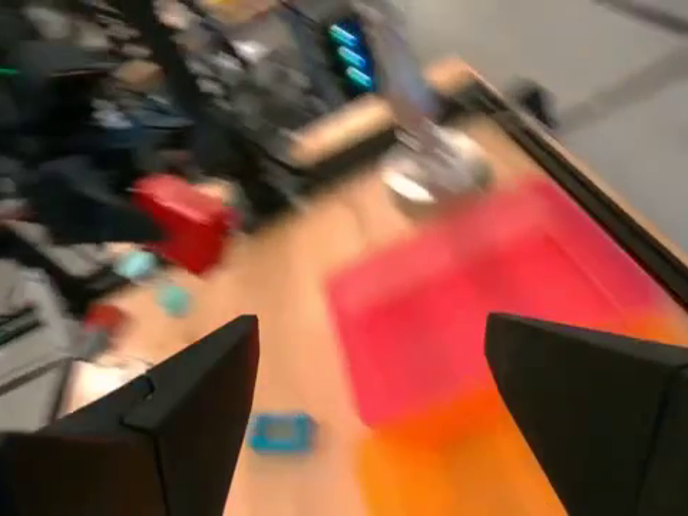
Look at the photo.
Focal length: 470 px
(1) From where this photo was taken, how far away is the point at (555, 76)? No need to be exact. Tell me briefly.
Solution: Roughly 2.1 m from the viewpoint.
(2) How far is the point at (614, 111) from me, looking through this camera? No need to be exact. Answer in a sentence.
Solution: Its depth is about 1.8 m.
(3) Quick one: depth of the point at (198, 116)? No need to be exact. Tell me briefly.
Solution: About 0.6 m.
